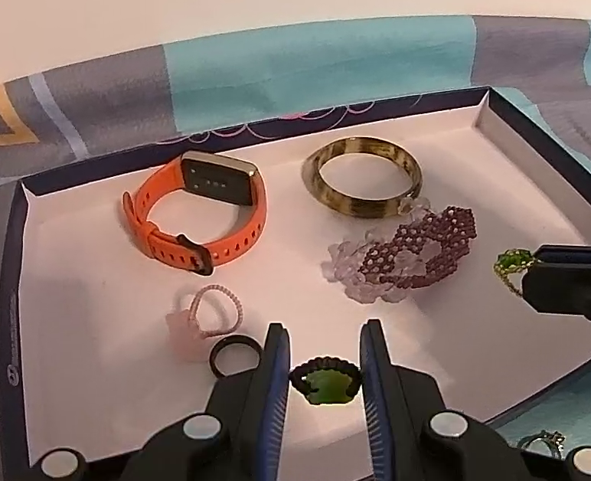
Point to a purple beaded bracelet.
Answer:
(413, 252)

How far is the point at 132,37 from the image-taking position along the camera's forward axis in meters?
0.28

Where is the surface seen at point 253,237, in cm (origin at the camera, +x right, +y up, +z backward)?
(-2.0, 0.2, -22.1)

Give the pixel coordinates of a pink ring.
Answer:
(207, 317)

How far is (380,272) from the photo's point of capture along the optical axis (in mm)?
206

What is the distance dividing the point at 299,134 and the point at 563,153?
15.8 cm

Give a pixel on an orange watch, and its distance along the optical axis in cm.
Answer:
[195, 214], 24.2 cm

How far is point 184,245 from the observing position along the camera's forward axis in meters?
0.20

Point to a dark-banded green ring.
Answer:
(327, 382)

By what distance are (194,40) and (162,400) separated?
235 mm

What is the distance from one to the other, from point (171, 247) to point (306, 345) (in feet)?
0.24

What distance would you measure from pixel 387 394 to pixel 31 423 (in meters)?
0.14

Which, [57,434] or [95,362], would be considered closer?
[57,434]

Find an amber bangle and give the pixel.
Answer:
(364, 179)

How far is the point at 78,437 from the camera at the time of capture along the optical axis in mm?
158

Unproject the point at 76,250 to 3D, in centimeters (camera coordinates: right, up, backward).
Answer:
(-11.2, -0.6, -22.2)

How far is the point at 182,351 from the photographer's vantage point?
0.19 m

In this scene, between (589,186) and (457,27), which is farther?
(457,27)

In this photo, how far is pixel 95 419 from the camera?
0.540 ft

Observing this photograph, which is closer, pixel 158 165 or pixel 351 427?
pixel 351 427

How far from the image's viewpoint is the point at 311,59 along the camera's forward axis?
32.1 centimetres

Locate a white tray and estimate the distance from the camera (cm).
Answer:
(532, 198), 25.7 cm

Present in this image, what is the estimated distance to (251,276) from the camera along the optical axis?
0.21 meters
